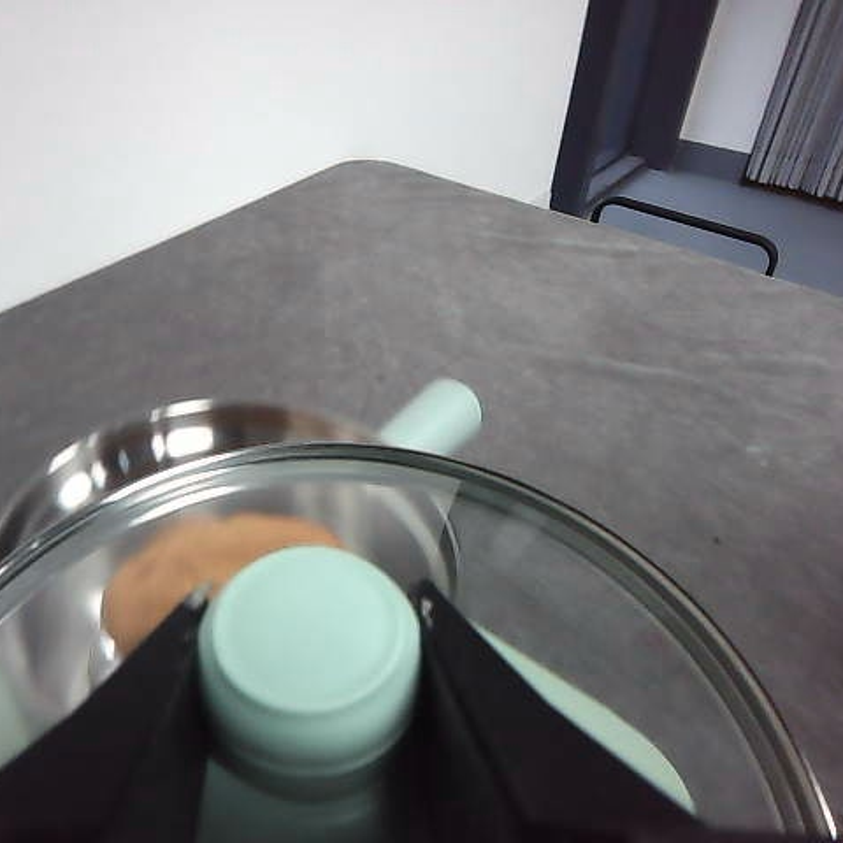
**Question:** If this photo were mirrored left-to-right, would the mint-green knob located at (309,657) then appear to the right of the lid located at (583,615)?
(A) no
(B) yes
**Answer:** B

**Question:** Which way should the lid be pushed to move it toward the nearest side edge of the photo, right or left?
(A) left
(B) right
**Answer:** B

